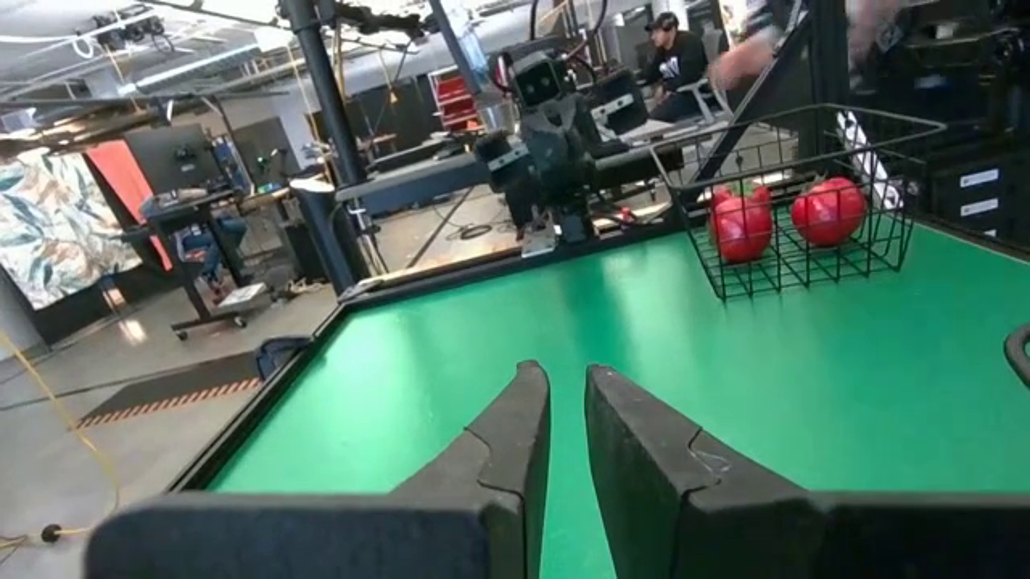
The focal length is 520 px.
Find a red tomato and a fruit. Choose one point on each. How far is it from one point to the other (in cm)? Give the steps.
Red tomato: at (742, 230), depth: about 58.1 cm
Fruit: at (828, 209), depth: about 54.3 cm
Gap in the image plane: about 7.6 cm
Depth gap = 58.1 - 54.3 = 3.8 cm
Total distance = sqrt(gap in the image plane^2 + depth gap^2) = sqrt(7.6^2 + 3.8^2) = 8.5 cm
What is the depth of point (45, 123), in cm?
494.2
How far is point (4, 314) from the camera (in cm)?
459.5
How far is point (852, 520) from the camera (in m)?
0.035
